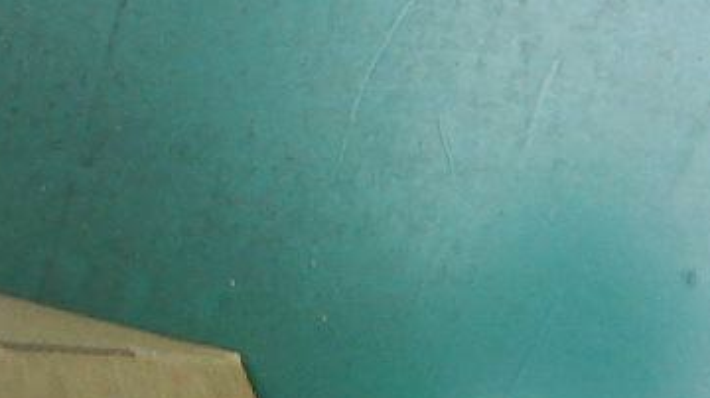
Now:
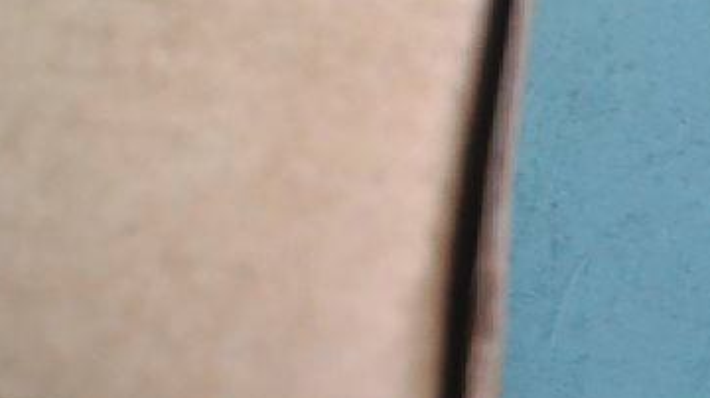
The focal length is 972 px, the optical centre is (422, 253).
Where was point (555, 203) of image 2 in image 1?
[527, 0]
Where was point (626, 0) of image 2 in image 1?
out of view
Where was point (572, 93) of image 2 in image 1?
out of view
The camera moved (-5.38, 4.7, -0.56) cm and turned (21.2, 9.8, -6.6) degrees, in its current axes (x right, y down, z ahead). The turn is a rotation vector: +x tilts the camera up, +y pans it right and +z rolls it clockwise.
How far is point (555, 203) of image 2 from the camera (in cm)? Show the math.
Same point in image 1: (527, 0)
Lens distortion: small
Without the rotation = (527, 0) rotated by (-21.2, -9.8, 6.6) degrees = (365, 370)
Parallax in x = 365 - 555 = -190 px
Pixels from centre = 365 - 422 = -57 px
Depth = (focal length * move right - pixels from centre * move ahead) / parallax = (972 * (-5.38) - (-57) * (-0.56)) / (-190) = (-5229.36 - 31.92) / (-190) = -5261.28 / (-190) = 27.7 cm
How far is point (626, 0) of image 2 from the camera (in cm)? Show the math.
Same point in image 1: out of view, so can't triangulate
Depth ≈ 29.9 cm
